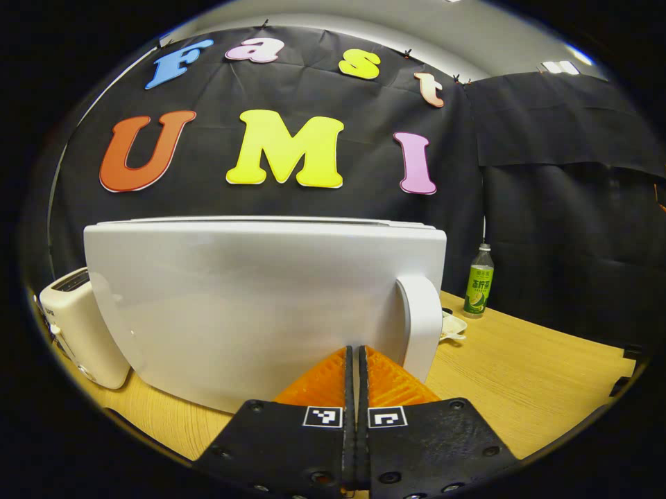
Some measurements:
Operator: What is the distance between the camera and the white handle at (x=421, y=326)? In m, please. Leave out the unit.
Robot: 0.121
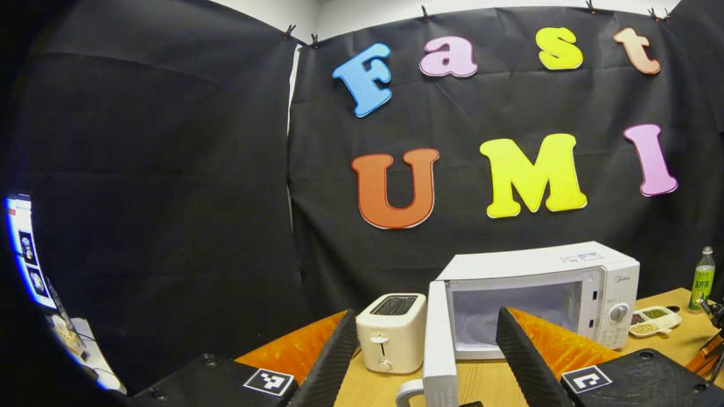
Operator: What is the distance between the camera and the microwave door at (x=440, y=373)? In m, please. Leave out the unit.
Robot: 0.186
